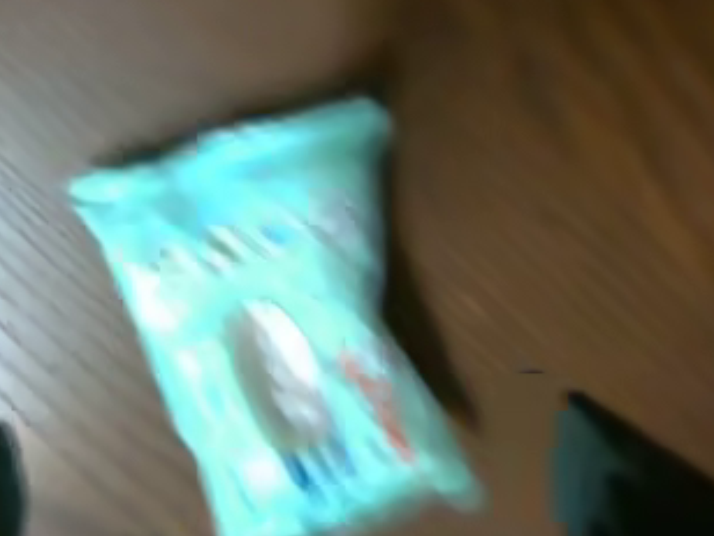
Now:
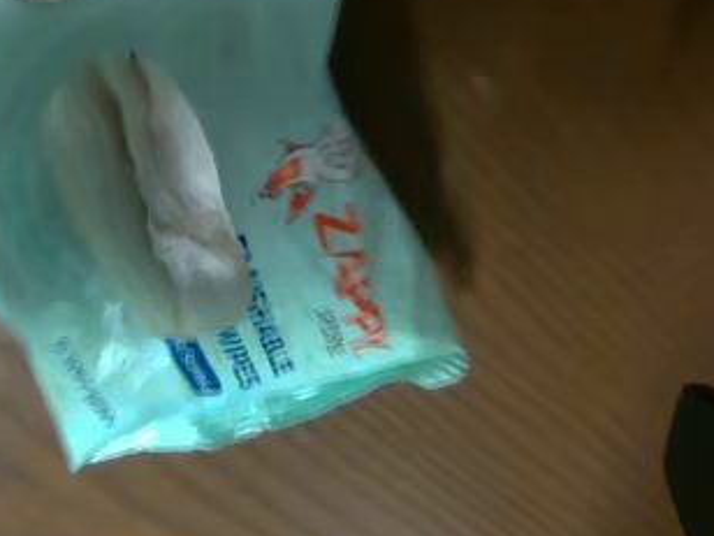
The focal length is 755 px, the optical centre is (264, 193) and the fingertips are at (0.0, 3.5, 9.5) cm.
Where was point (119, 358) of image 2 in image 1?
[255, 467]
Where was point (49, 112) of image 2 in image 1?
[220, 330]
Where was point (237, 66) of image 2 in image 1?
[315, 301]
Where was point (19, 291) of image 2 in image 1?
[202, 425]
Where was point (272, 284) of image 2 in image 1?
[342, 422]
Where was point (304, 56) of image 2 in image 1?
[351, 300]
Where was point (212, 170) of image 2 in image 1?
[306, 357]
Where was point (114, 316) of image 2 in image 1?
[253, 444]
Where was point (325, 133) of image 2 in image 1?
[364, 336]
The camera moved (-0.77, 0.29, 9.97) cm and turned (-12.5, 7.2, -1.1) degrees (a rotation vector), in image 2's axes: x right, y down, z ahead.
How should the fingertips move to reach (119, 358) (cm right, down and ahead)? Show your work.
Match in image 1: (255, 467)
Lens distortion: small
Without the rotation = (255, 467) rotated by (12.5, -7.2, 1.1) degrees = (159, 292)
Disparity in y = 292 - 358 = -66 px
Pixels from centre = 292 - 193 = 99 px
Depth = (focal length * move down - pixels from centre * move ahead) / disparity = (755 * 0.29 - 99 * 9.97) / (-66) = (218.95 - 987.03) / (-66) = -768.08 / (-66) = 11.6 cm
Right of the camera = (x - centre x) * depth / focal length = (119 - 264) * 11.6 / 755 = -2.2 cm
Down from the camera = (y - centre y) * depth / focal length = (358 - 193) * 11.6 / 755 = 2.5 cm
Offset = (right, down, depth) - fingertips = (-2.2, 2.5, 11.6) - (0.0, 3.5, 9.5) = (-2.2, -1.0, 2.1) cm
If I closed now, would that point be between the fingertips? no
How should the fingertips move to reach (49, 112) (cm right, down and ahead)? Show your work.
Match in image 1: (220, 330)
Lens distortion: small
Without the rotation = (220, 330) rotated by (12.5, -7.2, 1.1) degrees = (124, 163)
Disparity in x = 124 - 49 = 75 px
Pixels from centre = 124 - 264 = -140 px
Depth = (focal length * move right - pixels from centre * move ahead) / disparity = (755 * (-0.77) - (-140) * 9.97) / 75 = (-581.35 - (-1395.8)) / 75 = 814.45 / 75 = 10.9 cm
Right of the camera = (x - centre x) * depth / focal length = (49 - 264) * 10.9 / 755 = -3.1 cm
Down from the camera = (y - centre y) * depth / focal length = (112 - 193) * 10.9 / 755 = -1.2 cm
Offset = (right, down, depth) - fingertips = (-3.1, -1.2, 10.9) - (0.0, 3.5, 9.5) = (-3.1, -4.7, 1.4) cm
If I closed now, would that point be between the fingertips? no
